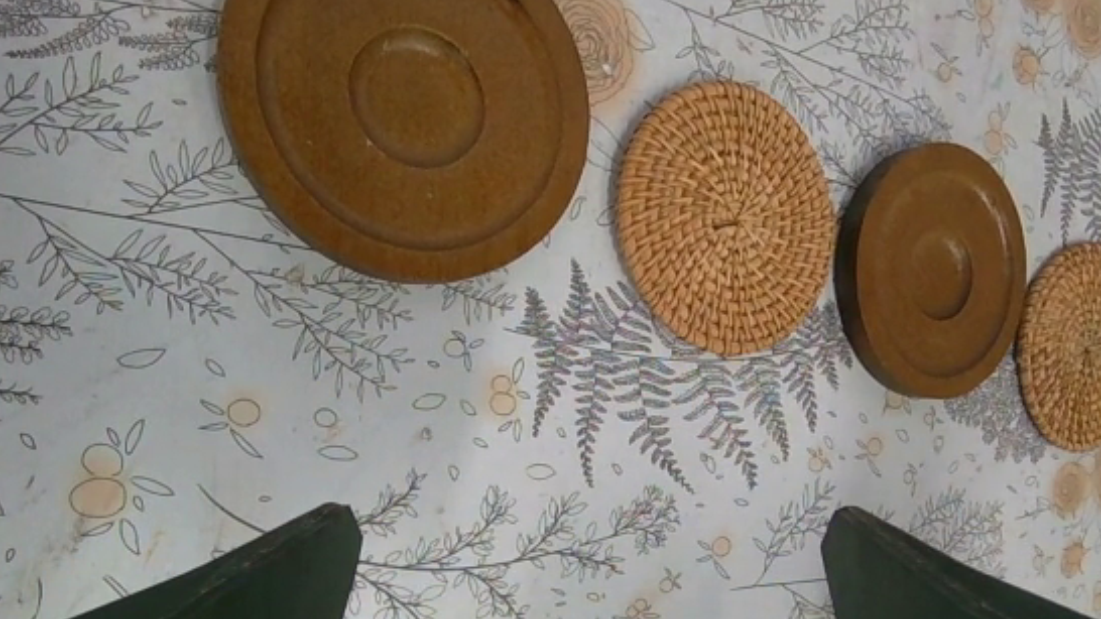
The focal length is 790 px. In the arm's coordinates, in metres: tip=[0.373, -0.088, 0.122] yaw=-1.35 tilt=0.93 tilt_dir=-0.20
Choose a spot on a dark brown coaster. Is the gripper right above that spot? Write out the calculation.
Dark brown coaster: at (932, 236)
Spot straight below the gripper: (423, 465)
Gap right in the image ≈ 0.220 m
Gap up in the image ≈ 0.088 m
Image right, in the arm's axes = (cos(yaw), sin(yaw)) = (cos(-1.35), sin(-1.35)) = (0.219, -0.976)
Image up, in the arm's axes = (-sin(yaw), cos(yaw)) = (0.976, 0.219)
Move = gap right * image right + gap up * image up = 0.220 * (0.219, -0.976) + 0.088 * (0.976, 0.219) = (0.134, -0.195) m
New position = tip + move = (0.373, -0.088) + (0.134, -0.195) = (0.507, -0.283) m
Distance to move = sqrt(0.134^2 + (-0.195)^2) = 0.237 m
Lined up (within 0.02 m)? 0.237 >= 0.02, so no
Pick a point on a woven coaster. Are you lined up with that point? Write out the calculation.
Woven coaster: at (1083, 323)
Spot straight below the gripper: (423, 465)
Gap right in the image ≈ 0.337 m
Gap up in the image ≈ 0.054 m
Image right, in the arm's axes = (cos(yaw), sin(yaw)) = (cos(-1.35), sin(-1.35)) = (0.219, -0.976)
Image up, in the arm's axes = (-sin(yaw), cos(yaw)) = (0.976, 0.219)
Move = gap right * image right + gap up * image up = 0.337 * (0.219, -0.976) + 0.054 * (0.976, 0.219) = (0.127, -0.317) m
New position = tip + move = (0.373, -0.088) + (0.127, -0.317) = (0.500, -0.405) m
Distance to move = sqrt(0.127^2 + (-0.317)^2) = 0.341 m
Lined up (within 0.02 m)? 0.341 >= 0.02, so no
